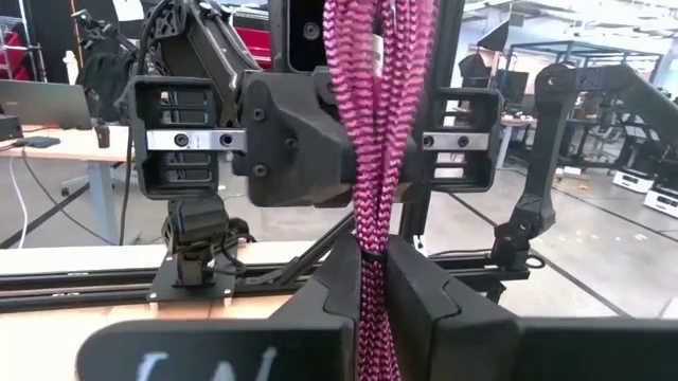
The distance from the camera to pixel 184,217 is 48.6 centimetres.
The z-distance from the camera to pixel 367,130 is 9.3 centimetres.
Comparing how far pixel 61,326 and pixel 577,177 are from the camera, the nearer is pixel 61,326.
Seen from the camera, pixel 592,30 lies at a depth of 468.0 centimetres.
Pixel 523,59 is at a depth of 480.7 centimetres.
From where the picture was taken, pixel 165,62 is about 41.4 centimetres away.
